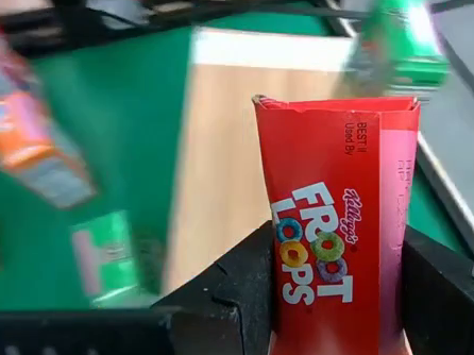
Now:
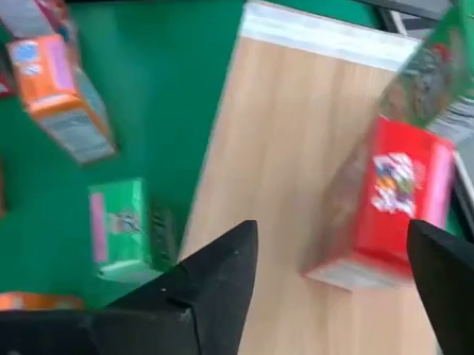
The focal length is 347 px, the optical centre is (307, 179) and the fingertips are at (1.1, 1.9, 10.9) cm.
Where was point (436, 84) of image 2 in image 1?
[370, 77]
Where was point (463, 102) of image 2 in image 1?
[393, 89]
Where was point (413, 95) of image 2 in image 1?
[355, 90]
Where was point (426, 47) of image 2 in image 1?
[361, 46]
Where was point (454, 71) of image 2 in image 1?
[380, 63]
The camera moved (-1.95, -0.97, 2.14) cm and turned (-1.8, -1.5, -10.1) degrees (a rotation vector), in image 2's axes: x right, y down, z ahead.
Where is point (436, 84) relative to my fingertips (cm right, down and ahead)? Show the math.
Same point in image 1: (370, 77)
Lens distortion: small
With the camera's turn undone = (370, 77) rotated by (1.8, 1.5, 10.1) degrees = (398, 78)
Parallax in x = 398 - 436 = -38 px
Pixels from centre = 398 - 307 = 91 px
Depth = (focal length * move right - pixels from centre * move ahead) / parallax = (347 * (-1.95) - 91 * 2.14) / (-38) = (-676.65 - 194.74) / (-38) = -871.39 / (-38) = 22.9 cm
Right of the camera = (x - centre x) * depth / focal length = (436 - 307) * 22.9 / 347 = 8.5 cm
Down from the camera = (y - centre y) * depth / focal length = (84 - 179) * 22.9 / 347 = -6.3 cm
Offset = (right, down, depth) - fingertips = (8.5, -6.3, 22.9) - (1.1, 1.9, 10.9) = (7.4, -8.2, 12.0) cm
Between the fingers? no
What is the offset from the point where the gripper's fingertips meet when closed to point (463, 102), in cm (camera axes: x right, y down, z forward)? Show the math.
Same point in image 1: (393, 89)
Lens distortion: small
With the camera's turn undone = (393, 89) rotated by (1.8, 1.5, 10.1) degrees = (419, 94)
Parallax in x = 419 - 463 = -44 px
Pixels from centre = 419 - 307 = 112 px
Depth = (focal length * move right - pixels from centre * move ahead) / parallax = (347 * (-1.95) - 112 * 2.14) / (-44) = (-676.65 - 239.68) / (-44) = -916.33 / (-44) = 20.8 cm
Right of the camera ≈ 9.5 cm
Down from the camera ≈ -4.7 cm
Offset = (right, down, depth) - fingertips = (9.5, -4.7, 20.8) - (1.1, 1.9, 10.9) = (8.4, -6.6, 9.9) cm
Between the fingers? no
